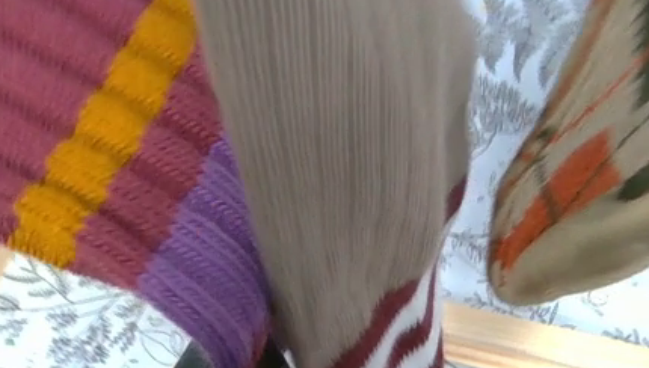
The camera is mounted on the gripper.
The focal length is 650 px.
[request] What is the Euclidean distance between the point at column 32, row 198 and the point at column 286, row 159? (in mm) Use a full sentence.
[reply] The Euclidean distance from the point at column 32, row 198 to the point at column 286, row 159 measures 39 millimeters.
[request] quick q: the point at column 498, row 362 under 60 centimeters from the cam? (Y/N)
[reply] Y
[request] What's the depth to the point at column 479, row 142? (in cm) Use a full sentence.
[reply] The point at column 479, row 142 is at a depth of 33.0 centimeters.
